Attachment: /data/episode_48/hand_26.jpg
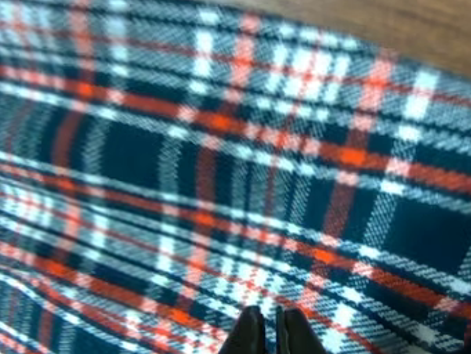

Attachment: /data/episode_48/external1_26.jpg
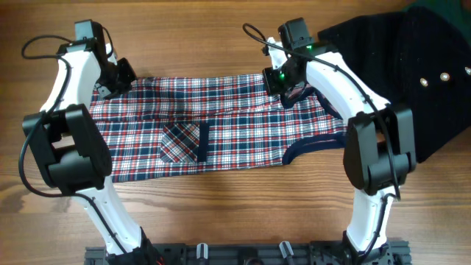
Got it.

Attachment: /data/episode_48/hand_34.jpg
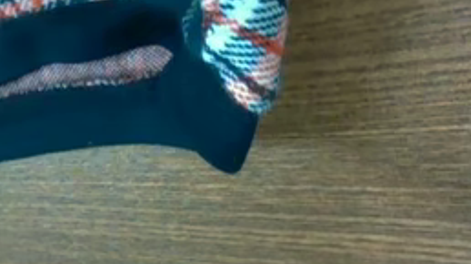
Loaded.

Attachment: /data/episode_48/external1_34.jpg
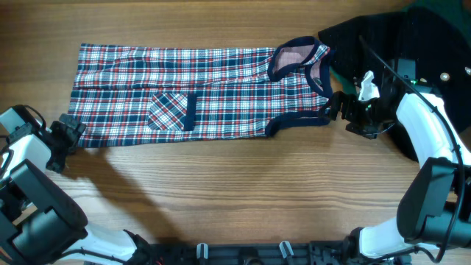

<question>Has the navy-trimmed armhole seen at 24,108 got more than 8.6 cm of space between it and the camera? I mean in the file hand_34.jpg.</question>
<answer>yes</answer>
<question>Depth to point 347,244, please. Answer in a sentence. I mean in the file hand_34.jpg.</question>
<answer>By my estimate, point 347,244 is 16.2 cm from the camera.</answer>
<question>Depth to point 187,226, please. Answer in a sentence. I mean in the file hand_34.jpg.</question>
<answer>The distance from the camera to point 187,226 is 17.6 cm.</answer>
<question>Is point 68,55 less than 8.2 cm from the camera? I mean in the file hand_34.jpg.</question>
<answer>no</answer>
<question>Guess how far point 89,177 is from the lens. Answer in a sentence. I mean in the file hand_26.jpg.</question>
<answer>The depth of point 89,177 is 16.0 cm.</answer>
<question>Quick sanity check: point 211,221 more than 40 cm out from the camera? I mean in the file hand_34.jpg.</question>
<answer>no</answer>
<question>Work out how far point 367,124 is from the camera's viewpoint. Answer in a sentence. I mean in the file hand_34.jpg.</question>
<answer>The distance from the camera to point 367,124 is 15.0 cm.</answer>
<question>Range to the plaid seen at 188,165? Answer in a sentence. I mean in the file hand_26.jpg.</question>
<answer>By my estimate, the plaid seen at 188,165 is 14.6 cm from the camera.</answer>
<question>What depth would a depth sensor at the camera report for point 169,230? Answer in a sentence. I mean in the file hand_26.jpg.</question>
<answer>The range from the camera to point 169,230 is 16.0 cm.</answer>
